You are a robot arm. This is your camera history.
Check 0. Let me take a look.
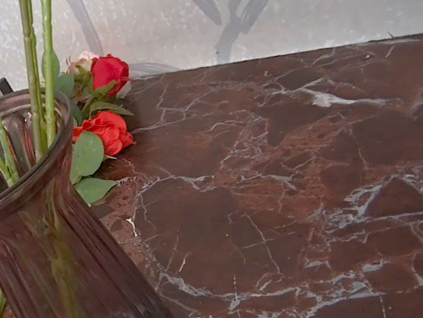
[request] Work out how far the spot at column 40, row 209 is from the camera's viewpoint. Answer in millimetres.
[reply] The spot at column 40, row 209 sits about 169 millimeters away.
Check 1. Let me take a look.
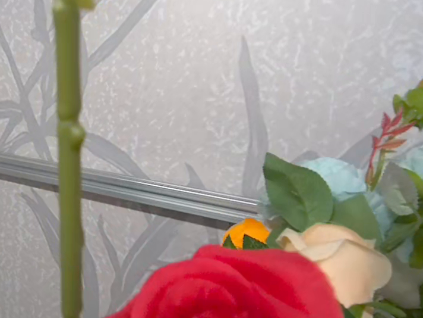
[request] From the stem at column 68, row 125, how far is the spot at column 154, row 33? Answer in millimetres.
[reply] They're about 564 millimeters apart.
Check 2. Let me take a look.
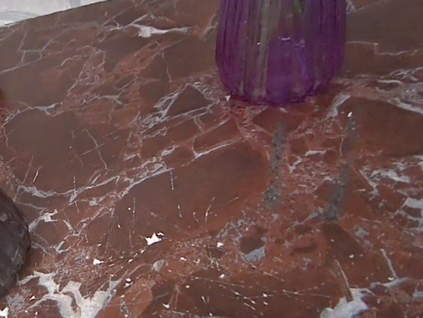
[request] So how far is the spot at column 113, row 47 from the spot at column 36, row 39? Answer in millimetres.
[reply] Close to 142 millimeters.
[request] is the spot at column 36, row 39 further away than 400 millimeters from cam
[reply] yep
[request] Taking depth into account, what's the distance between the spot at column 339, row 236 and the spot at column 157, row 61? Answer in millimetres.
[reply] It comes to 269 millimeters.
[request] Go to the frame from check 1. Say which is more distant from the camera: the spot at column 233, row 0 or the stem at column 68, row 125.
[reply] The spot at column 233, row 0 is further.
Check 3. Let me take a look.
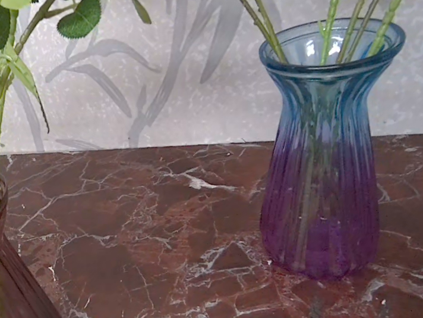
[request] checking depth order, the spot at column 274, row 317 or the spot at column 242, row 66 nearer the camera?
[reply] It's the spot at column 274, row 317.
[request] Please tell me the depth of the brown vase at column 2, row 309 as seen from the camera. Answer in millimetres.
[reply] About 282 millimeters from the camera.
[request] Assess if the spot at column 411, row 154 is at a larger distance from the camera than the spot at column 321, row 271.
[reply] yep
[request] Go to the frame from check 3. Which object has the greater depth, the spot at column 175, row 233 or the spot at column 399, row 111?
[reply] My answer is the spot at column 399, row 111.
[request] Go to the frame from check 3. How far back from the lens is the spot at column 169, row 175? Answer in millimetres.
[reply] I'd estimate 647 millimeters.
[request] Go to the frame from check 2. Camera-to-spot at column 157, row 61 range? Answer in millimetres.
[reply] About 491 millimeters from the camera.
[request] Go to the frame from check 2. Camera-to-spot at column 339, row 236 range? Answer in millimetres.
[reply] Roughly 335 millimeters.
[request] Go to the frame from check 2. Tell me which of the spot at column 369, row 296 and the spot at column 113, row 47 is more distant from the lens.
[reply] I think the spot at column 113, row 47.
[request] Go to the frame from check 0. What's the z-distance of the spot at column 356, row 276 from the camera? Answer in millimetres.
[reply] I'd say 352 millimeters.
